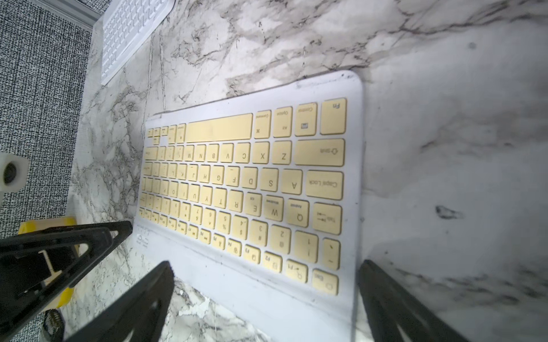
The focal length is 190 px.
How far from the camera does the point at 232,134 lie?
0.521ft

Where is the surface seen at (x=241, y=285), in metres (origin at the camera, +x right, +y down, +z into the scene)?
(-0.019, 0.081, 0.140)

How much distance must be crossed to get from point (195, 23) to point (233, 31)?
0.067 meters

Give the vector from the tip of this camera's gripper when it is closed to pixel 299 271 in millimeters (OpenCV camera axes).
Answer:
(19, 9, 21)

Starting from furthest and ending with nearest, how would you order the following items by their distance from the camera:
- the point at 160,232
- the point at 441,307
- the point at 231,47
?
the point at 160,232
the point at 231,47
the point at 441,307

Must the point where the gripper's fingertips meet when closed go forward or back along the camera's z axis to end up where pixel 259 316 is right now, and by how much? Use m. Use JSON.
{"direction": "forward", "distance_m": 0.034}

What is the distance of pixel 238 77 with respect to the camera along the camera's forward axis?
0.162 meters

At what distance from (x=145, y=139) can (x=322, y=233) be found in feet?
0.795

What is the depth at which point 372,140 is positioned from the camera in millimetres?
101

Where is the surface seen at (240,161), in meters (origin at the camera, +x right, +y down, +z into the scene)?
(-0.021, -0.004, 0.150)

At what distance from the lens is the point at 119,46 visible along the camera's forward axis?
0.330m

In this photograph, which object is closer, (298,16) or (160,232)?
(298,16)

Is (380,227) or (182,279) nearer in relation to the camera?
(380,227)

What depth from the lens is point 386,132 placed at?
0.319 feet

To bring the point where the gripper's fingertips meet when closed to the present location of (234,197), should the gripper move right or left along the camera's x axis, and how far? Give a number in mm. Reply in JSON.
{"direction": "left", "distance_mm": 27}

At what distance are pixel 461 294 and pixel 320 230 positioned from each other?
0.060 m

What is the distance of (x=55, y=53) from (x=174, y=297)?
2.138 ft

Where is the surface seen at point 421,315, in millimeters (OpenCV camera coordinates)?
(50, 45, 62)

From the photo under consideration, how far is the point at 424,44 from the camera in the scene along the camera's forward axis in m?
0.091

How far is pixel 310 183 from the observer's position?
117mm

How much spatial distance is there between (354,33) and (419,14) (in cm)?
3.0

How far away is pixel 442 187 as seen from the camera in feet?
0.274

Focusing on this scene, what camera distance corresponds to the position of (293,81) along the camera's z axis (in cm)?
13.1

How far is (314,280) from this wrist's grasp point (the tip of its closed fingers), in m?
0.033

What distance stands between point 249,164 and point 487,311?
5.25 inches

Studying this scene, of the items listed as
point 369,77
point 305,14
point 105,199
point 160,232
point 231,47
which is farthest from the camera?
point 105,199
